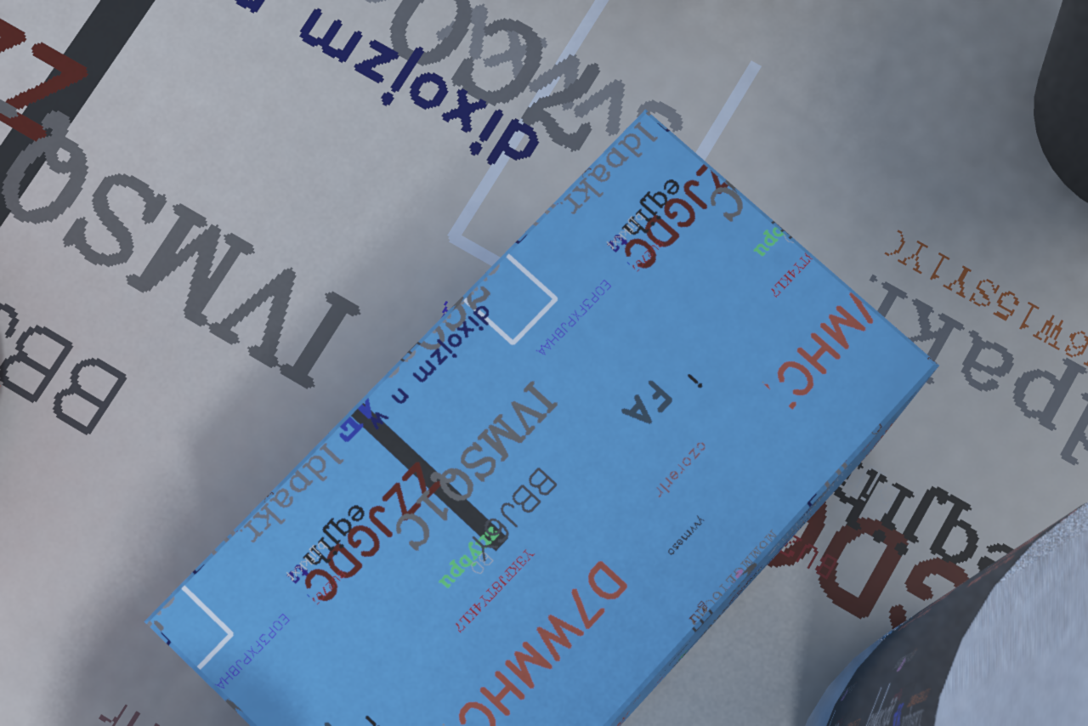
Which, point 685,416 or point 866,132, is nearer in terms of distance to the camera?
point 685,416

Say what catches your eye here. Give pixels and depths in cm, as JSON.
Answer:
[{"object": "box", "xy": [557, 470], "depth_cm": 33.4}]

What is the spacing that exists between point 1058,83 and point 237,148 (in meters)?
0.169

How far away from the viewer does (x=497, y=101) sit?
0.430 metres

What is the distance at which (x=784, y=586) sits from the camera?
406 mm

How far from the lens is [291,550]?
331 mm

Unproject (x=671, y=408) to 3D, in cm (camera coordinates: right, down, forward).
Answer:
(2.1, 0.8, 33.6)

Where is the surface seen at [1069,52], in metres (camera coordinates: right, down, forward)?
(0.099, -0.058, 0.380)

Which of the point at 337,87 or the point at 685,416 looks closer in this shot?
the point at 685,416

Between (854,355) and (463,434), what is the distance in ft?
0.218

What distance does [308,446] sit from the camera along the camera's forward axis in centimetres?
41.3

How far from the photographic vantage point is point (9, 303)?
42.0cm

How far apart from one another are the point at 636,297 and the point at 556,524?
0.041 meters

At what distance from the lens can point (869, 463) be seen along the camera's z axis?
411 mm

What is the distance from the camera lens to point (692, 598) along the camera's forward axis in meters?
0.329

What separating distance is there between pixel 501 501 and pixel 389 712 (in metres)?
0.039

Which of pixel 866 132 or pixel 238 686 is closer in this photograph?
pixel 238 686

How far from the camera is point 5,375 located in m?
0.417
